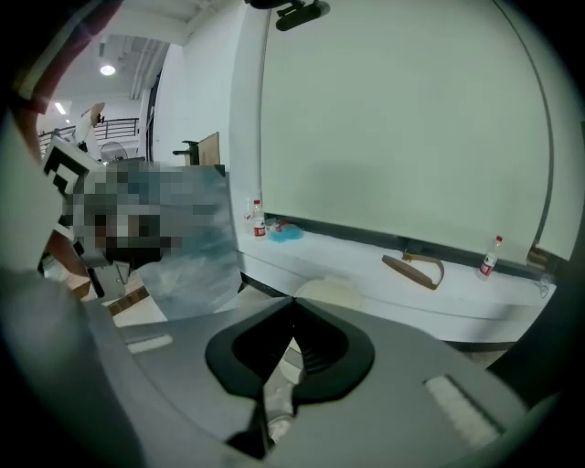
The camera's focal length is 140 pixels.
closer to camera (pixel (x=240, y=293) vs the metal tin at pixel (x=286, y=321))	Not found.
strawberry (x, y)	Not found.
